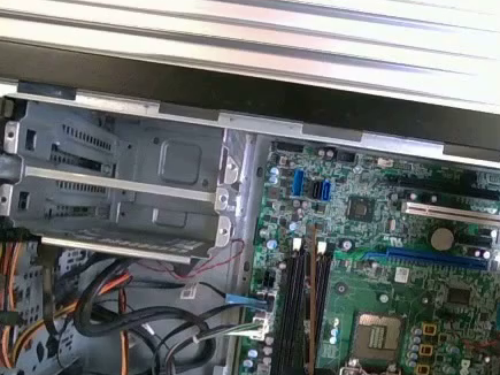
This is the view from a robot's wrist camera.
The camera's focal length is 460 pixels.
Input: In this photo, would you say the square processor socket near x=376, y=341 is down or up from the motherboard near x=422, y=238? Answer in JSON.
Output: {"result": "down"}
Input: If the fingers spread to 0.02 m, is the square processor socket too wide for them? Answer in JSON.
Output: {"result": true}
